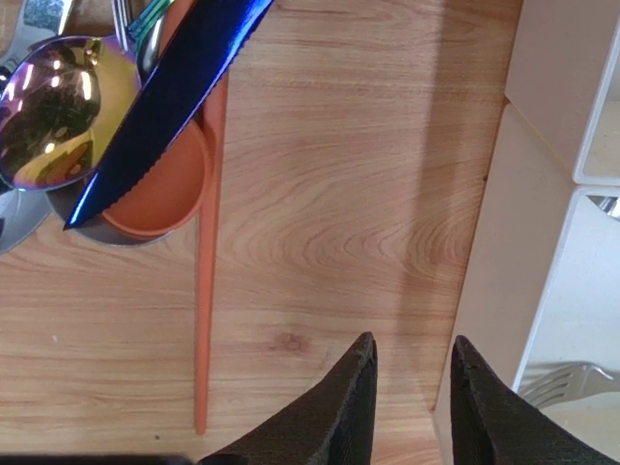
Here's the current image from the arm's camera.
- Which is nearer in depth, point column 65, row 148 or the orange chopstick at column 209, row 280?
- Point column 65, row 148
- What distance is there between point column 25, row 102 and the orange chopstick at column 209, row 280? Report lengths in cm. Round it.
- 9 cm
- Say the depth of point column 475, row 7. Report lengths in cm. Round it.
- 20 cm
- Compute the norm of the vector from point column 475, row 7 to point column 614, row 210. Report lengths in cm. Round it.
- 10 cm
- Need the closer of point column 25, row 102 and point column 614, row 210 to the camera.
- Point column 25, row 102
- Estimate the camera's range to point column 334, row 120. Report lengths in cm. Round it.
- 22 cm
- Which object has the greater depth, point column 268, row 190 or point column 247, row 442?
- Point column 268, row 190
- What's the distance between point column 334, row 120 and point column 268, row 190? Report lengths in cm. Round it.
- 4 cm
